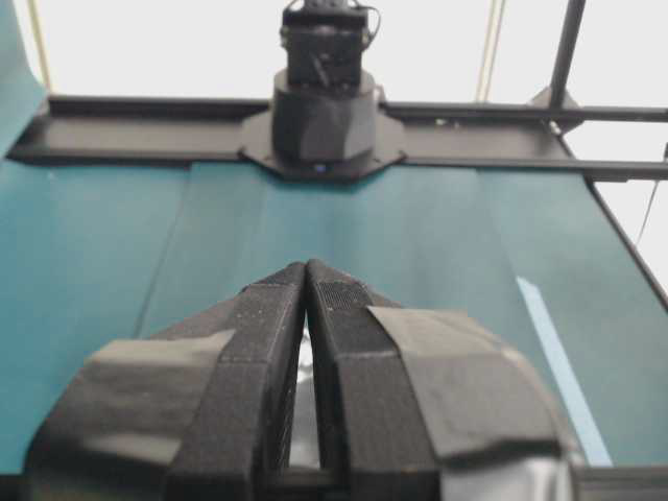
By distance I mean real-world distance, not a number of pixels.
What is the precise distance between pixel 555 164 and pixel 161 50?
64.9cm

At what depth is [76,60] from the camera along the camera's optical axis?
1084 millimetres

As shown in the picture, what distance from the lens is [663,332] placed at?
55.8 cm

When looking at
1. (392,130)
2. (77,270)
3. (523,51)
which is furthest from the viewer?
(523,51)

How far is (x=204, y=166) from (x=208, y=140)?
69 mm

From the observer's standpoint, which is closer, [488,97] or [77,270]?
[77,270]

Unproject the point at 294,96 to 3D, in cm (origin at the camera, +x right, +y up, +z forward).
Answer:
(-3.0, 16.9, 74.9)

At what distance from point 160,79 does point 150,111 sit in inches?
7.91

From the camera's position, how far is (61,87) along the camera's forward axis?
43.59 inches

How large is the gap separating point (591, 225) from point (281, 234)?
327mm

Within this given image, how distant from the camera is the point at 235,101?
3.026 ft

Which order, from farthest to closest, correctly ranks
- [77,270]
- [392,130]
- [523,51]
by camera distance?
[523,51] → [392,130] → [77,270]

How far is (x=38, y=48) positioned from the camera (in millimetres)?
1060

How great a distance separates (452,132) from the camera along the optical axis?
89.6cm

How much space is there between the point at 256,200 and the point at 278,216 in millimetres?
42

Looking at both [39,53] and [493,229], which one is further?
[39,53]

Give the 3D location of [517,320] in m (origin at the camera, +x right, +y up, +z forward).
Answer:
(0.166, -0.063, 0.563)

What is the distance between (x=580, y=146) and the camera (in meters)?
0.892

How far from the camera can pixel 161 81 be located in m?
1.103

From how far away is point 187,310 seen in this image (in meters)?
0.565

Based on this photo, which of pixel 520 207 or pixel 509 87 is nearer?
pixel 520 207

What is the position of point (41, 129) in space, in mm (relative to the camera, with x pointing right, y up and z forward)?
(-368, 153, 869)

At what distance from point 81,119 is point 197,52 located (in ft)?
0.862
